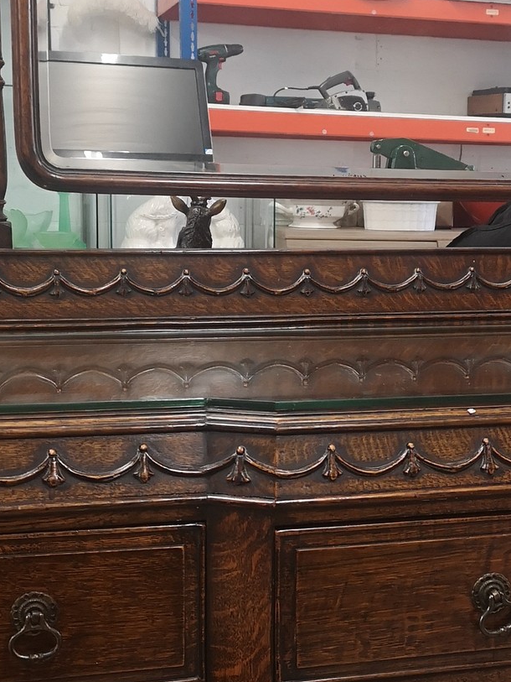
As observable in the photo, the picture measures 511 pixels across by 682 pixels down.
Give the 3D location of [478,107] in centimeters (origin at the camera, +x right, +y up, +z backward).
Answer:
(31, 32, -159)

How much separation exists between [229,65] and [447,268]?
0.38 meters

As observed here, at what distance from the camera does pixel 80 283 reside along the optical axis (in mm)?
1378

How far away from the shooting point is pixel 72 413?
1.00m

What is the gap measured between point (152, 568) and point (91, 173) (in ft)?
1.99

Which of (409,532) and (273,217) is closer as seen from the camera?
(409,532)

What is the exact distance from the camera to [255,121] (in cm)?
152

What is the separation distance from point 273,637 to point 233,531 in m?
0.11

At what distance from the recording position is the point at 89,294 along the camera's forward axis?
1378mm

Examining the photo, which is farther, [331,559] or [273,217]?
[273,217]

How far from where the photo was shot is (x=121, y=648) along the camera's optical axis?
101cm

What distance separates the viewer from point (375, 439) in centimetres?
104

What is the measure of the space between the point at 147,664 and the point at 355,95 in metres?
0.85

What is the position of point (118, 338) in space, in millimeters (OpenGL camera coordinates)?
(-157, 2, -1367)

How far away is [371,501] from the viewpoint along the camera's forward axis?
1.03 m

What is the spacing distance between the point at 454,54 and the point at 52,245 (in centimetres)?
60

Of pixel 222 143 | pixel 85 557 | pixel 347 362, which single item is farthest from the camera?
pixel 222 143

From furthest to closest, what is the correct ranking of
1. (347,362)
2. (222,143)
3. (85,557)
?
1. (222,143)
2. (347,362)
3. (85,557)

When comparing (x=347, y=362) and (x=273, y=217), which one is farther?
(x=273, y=217)

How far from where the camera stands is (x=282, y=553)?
1.03m

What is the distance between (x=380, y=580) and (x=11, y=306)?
0.56 meters

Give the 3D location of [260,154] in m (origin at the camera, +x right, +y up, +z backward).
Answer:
(0.01, 0.24, -1.51)

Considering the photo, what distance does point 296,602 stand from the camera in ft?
3.41
